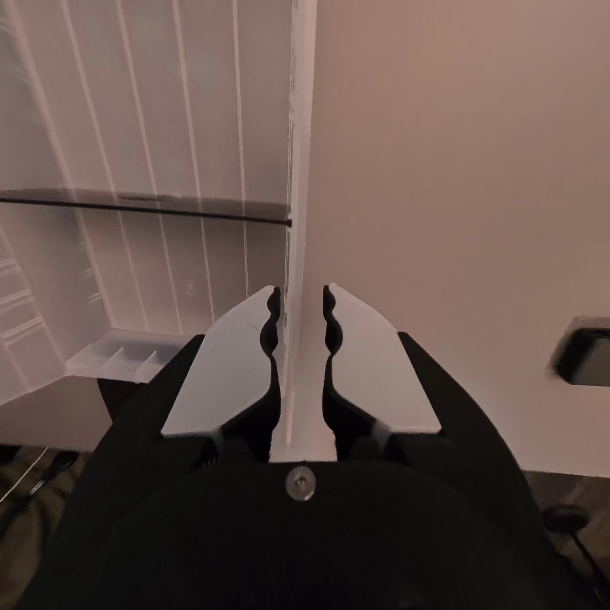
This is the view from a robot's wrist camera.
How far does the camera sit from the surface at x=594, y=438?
28.9 cm

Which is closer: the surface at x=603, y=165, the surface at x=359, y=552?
The surface at x=359, y=552

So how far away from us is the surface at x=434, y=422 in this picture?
6.5 cm

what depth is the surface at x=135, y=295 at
24.3 cm

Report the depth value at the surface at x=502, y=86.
15.5 cm

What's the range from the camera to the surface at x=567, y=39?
14.4 cm

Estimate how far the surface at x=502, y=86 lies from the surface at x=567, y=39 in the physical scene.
3.4 cm

